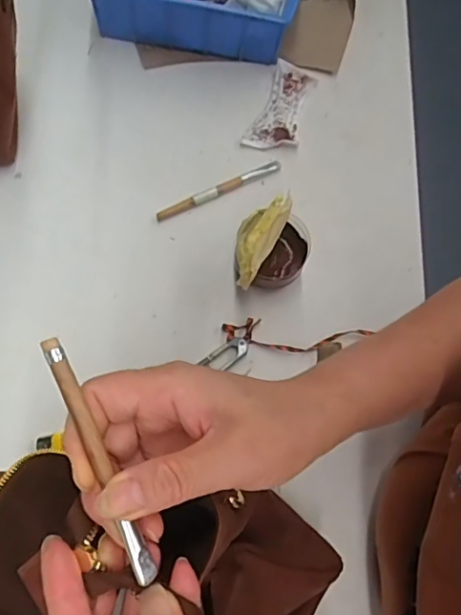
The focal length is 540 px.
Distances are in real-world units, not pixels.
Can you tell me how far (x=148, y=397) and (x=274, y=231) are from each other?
9.84 inches

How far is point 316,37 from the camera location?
0.632 meters

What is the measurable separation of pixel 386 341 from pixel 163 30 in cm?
41.2

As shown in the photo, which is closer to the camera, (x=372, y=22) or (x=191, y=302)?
(x=191, y=302)

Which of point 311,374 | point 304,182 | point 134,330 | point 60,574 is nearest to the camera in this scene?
point 60,574

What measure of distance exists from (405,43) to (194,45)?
0.778 ft

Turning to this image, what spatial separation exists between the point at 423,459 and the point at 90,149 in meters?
0.423

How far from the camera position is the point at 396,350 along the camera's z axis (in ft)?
0.956

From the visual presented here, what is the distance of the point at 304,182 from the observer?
53.7 cm

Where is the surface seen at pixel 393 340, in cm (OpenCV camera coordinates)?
(8.9, 1.9, 30.0)

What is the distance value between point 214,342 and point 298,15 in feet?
1.260

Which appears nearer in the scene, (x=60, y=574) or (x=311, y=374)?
(x=60, y=574)

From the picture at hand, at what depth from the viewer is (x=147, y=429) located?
0.239 metres

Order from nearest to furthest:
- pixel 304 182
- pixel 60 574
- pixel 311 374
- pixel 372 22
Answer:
pixel 60 574
pixel 311 374
pixel 304 182
pixel 372 22

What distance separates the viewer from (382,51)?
60.7 centimetres

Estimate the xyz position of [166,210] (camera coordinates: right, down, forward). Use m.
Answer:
(-0.061, -0.090, 0.512)

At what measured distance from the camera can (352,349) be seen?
306 millimetres

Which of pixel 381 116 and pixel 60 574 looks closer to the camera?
pixel 60 574

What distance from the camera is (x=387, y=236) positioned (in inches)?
21.06

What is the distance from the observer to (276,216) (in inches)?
17.50

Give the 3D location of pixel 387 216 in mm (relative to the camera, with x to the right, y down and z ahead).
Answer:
(153, -88, 543)

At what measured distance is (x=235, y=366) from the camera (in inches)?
18.86

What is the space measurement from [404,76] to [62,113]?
1.203 feet
